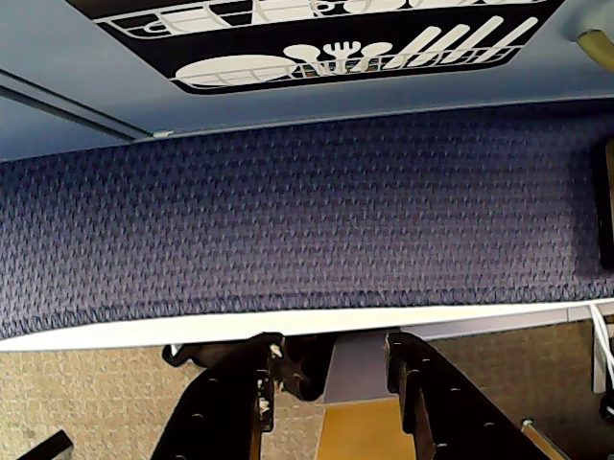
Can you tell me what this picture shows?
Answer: A black two-fingered gripper points toward a white-edged surface covered by a dark blue textured mat, with a panel of utensil pictures beyond it and a tan floor below.
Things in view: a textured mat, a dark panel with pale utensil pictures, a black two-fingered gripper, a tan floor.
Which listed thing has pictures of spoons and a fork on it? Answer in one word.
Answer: Panel
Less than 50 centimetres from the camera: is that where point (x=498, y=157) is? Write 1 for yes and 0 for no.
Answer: 1
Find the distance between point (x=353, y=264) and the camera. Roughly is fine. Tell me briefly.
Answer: Around 25 centimetres.
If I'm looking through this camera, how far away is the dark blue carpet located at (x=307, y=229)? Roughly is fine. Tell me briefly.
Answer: 25 centimetres from the camera.
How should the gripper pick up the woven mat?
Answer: Pinch it by an edge and lift
